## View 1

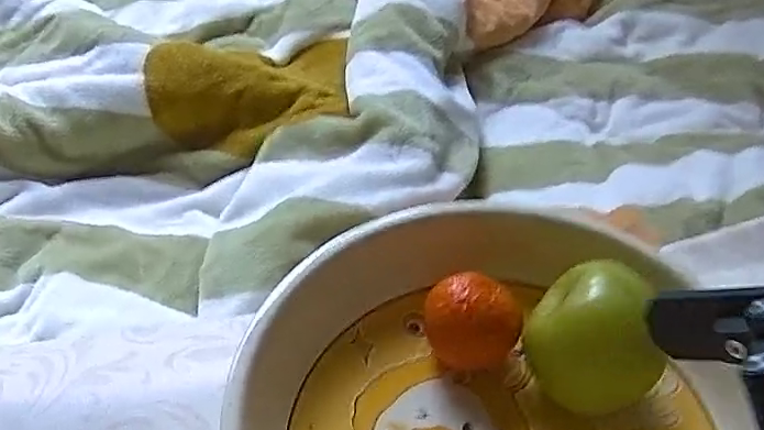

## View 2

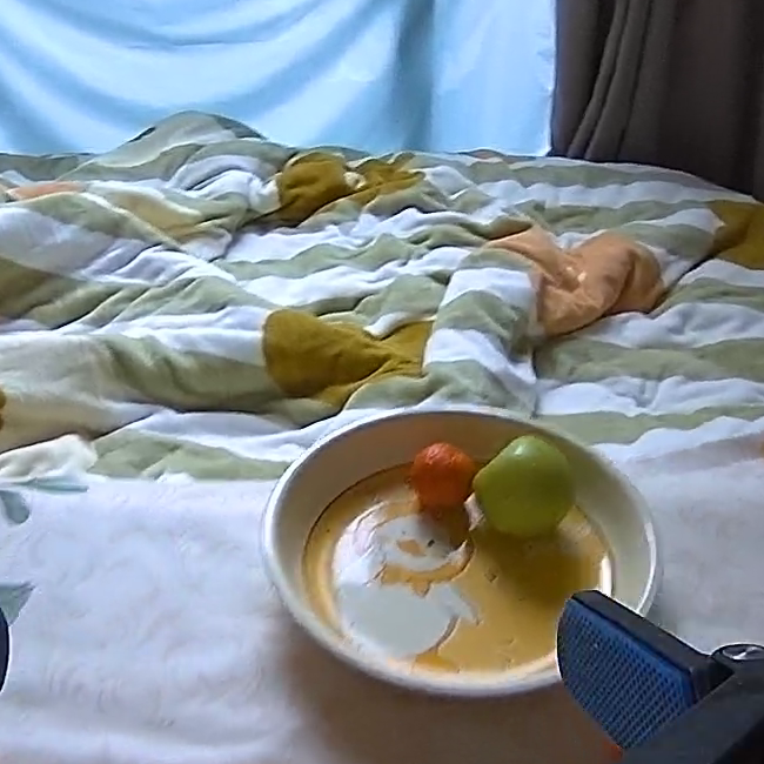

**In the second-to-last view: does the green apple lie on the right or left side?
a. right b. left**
a

